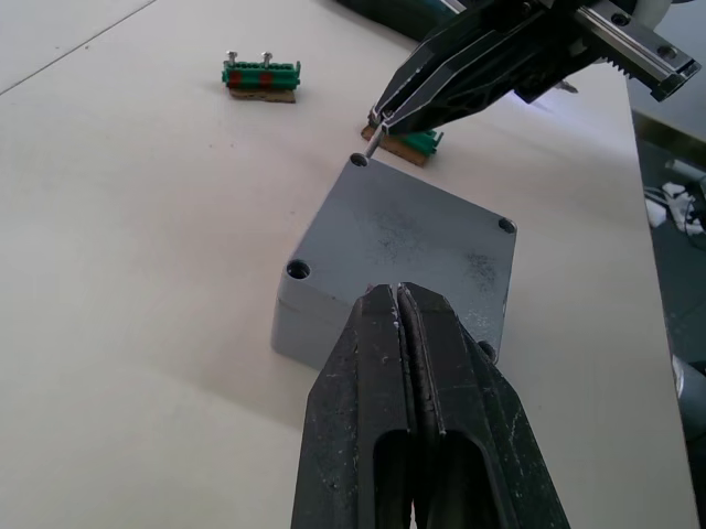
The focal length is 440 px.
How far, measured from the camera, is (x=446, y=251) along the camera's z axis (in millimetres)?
167

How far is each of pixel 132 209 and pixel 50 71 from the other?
116 millimetres

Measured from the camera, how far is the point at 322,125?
28.0cm

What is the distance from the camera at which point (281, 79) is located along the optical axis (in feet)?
0.90

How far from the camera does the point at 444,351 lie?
0.221 ft

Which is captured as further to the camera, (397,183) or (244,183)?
(244,183)

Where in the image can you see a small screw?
[374,142]

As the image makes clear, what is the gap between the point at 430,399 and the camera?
0.198 ft

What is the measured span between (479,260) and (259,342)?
97 millimetres

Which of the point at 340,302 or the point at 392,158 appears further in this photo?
the point at 392,158

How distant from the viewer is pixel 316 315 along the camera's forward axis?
15.4 cm

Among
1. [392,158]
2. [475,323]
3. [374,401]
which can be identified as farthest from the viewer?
[392,158]

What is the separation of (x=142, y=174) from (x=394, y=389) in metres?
0.21

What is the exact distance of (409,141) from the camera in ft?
0.91

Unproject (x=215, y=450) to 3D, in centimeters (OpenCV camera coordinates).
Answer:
(-5.1, 6.9, 15.8)

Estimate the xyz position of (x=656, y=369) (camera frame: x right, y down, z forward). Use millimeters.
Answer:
(170, 60, 241)

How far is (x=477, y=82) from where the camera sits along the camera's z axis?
15.2 centimetres

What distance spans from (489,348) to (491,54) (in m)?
0.10
